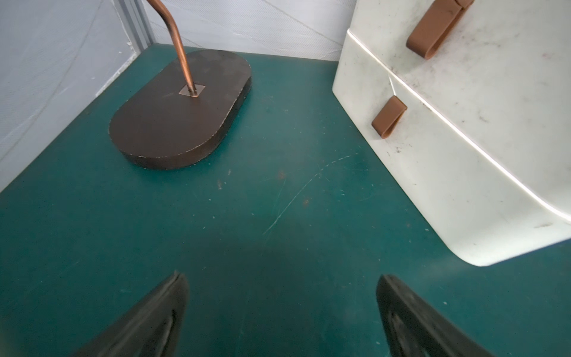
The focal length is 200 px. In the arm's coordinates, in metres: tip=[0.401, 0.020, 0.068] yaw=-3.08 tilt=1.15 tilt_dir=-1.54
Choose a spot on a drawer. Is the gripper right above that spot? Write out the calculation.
Drawer: at (463, 139)
Going straight down, the gripper lands at: (277, 306)
Error right in the image ~ 0.128 m
Error up in the image ~ 0.086 m
Image right, in the arm's axes = (cos(yaw), sin(yaw)) = (cos(-3.08), sin(-3.08)) = (-0.998, -0.062)
Image up, in the arm's axes = (-sin(yaw), cos(yaw)) = (0.062, -0.998)
Move = error right * image right + error up * image up = 0.128 * (-0.998, -0.062) + 0.086 * (0.062, -0.998) = (-0.122, -0.094) m
Target = tip + move = (0.401, 0.020) + (-0.122, -0.094) = (0.279, -0.074) m
Length of the move = sqrt((-0.122)**2 + (-0.094)**2) = 0.154 m
Lined up (within 0.02 m)? 0.154 >= 0.02, so no
